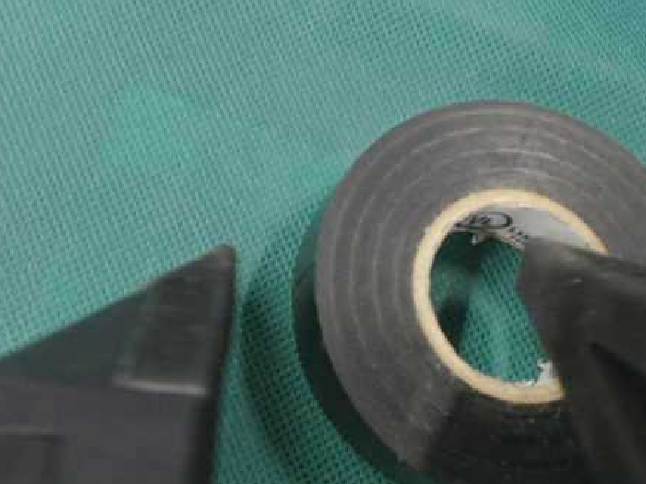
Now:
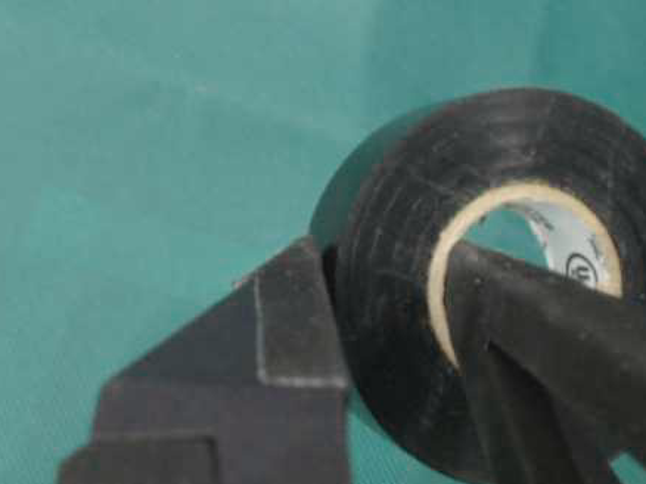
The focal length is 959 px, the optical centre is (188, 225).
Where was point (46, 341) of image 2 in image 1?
[129, 282]
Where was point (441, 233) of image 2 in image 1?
moved
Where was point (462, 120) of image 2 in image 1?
moved
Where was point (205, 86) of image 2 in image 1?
out of view
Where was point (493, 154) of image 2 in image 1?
moved
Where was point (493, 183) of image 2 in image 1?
moved
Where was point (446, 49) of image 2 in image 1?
out of view
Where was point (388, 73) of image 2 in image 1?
out of view
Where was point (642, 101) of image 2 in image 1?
out of view
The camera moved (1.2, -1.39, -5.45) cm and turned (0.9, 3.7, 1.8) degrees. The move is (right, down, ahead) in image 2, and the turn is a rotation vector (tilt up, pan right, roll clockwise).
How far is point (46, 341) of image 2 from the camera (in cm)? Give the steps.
Same point in image 1: (129, 282)
Lens distortion: small
Without the rotation = (129, 282) rotated by (-0.9, -3.7, -1.8) degrees = (68, 300)
Parallax in y = 300 − 341 = -41 px
Pixels from centre = 300 − 225 = 75 px
Depth = (focal length × move down − pixels from centre × move ahead) ÷ parallax = (959 × (-1.39) − 75 × (-5.45)) ÷ (-41) = (-1333.01 − (-408.75)) ÷ (-41) = -924.26 ÷ (-41) = 22.5 cm
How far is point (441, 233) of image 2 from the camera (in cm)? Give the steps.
Same point in image 1: it moved, so can't triangulate
Depth ≈ 15.0 cm
